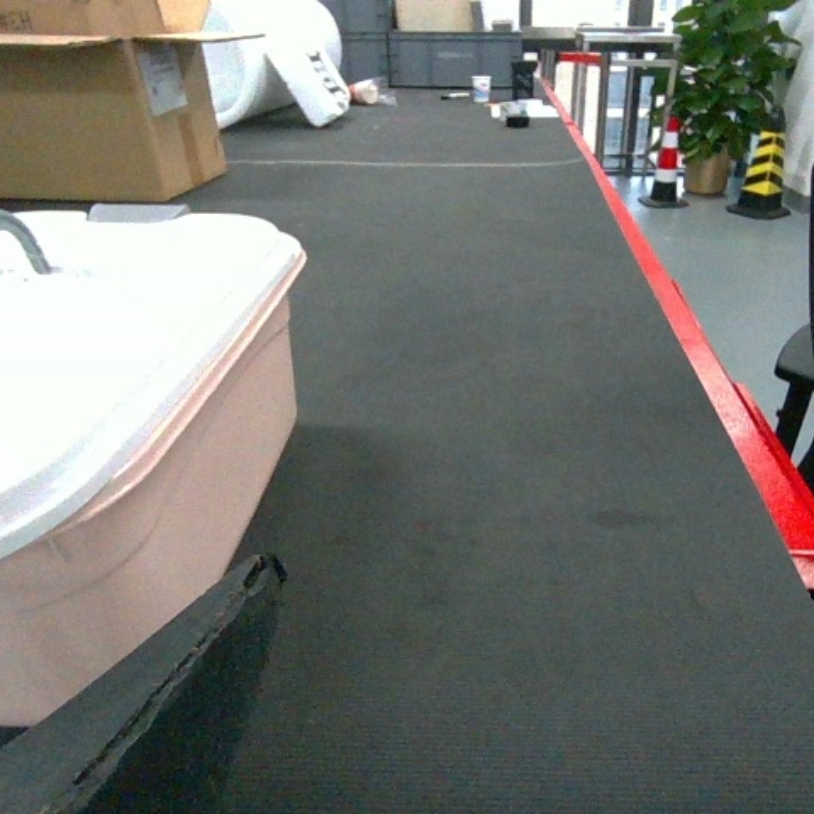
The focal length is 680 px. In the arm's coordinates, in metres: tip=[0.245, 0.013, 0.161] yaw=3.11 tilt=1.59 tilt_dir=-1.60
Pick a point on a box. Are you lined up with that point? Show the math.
Box: at (121, 545)
Going straight down, the gripper lands: below the picture
Gap right in the picture ~ -0.152 m
Gap up in the picture ~ 0.124 m
Picture right, in the arm's axes = (cos(yaw), sin(yaw)) = (cos(3.11), sin(3.11)) = (-1.000, 0.032)
Picture up, in the arm's axes = (-sin(yaw), cos(yaw)) = (-0.032, -1.000)
Move = gap right * picture right + gap up * picture up = -0.152 * (-1.000, 0.032) + 0.124 * (-0.032, -1.000) = (0.148, -0.129) m
Goal = tip + move = (0.245, 0.013) + (0.148, -0.129) = (0.393, -0.116) m
Length of the move = sqrt(0.148**2 + (-0.129)**2) = 0.196 m
Lined up (within 0.02 m)? 0.196 >= 0.02, so no
